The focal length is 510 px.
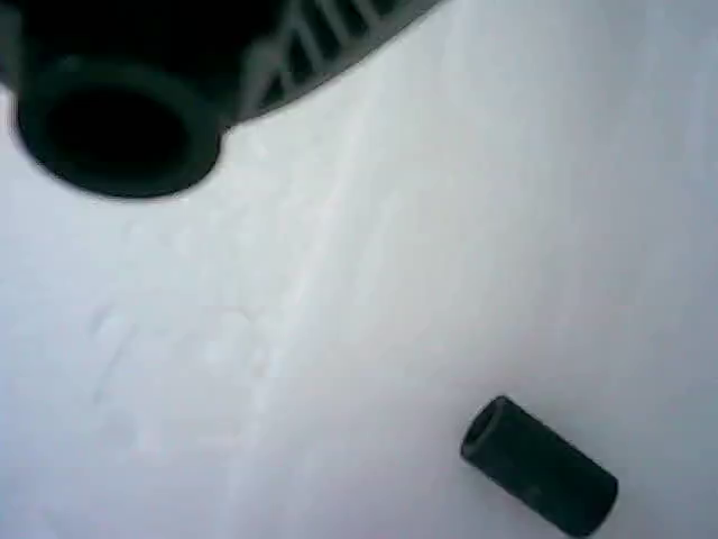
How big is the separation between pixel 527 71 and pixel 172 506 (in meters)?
0.239

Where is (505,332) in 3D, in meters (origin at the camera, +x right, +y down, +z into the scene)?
(0.066, 0.031, 0.220)

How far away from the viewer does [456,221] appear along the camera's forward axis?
0.219 meters

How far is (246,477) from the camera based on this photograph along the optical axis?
21.7cm

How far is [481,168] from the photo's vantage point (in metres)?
0.219

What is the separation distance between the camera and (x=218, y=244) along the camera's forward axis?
0.215 m

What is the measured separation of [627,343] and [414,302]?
96mm

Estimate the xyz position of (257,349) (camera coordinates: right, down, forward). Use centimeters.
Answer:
(-4.0, 3.8, 21.7)

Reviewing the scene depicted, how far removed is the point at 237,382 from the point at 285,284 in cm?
4.6

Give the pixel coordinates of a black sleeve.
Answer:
[118, 128]

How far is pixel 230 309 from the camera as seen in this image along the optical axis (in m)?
0.216

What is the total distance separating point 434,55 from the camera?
216 mm

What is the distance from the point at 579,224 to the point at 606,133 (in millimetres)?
41

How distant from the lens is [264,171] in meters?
0.215

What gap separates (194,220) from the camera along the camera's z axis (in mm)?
214
